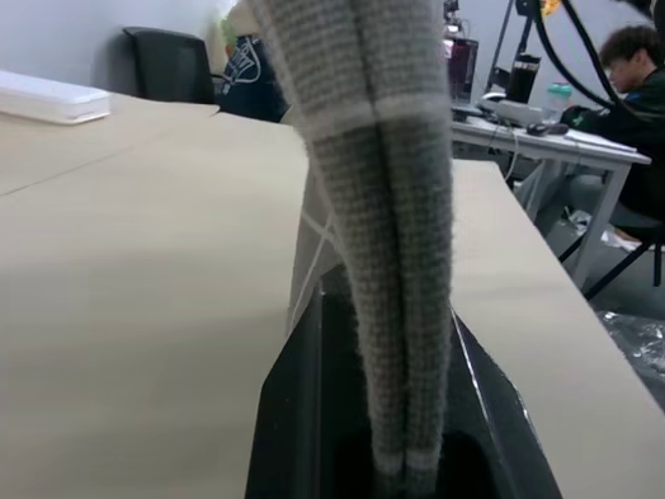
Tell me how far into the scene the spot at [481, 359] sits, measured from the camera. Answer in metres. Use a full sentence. In camera coordinates, the spot at [481, 359] has a depth of 0.071 metres.
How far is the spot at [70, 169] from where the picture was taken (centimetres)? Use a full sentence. The distance from the camera to the spot at [70, 169] is 42.0 centimetres.
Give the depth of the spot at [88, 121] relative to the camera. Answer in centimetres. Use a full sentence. The spot at [88, 121] sits 60.7 centimetres from the camera.
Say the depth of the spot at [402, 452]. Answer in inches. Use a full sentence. In this image, the depth of the spot at [402, 452] is roughly 2.3 inches.
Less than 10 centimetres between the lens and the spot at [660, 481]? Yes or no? No.
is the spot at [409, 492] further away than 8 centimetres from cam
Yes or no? No.
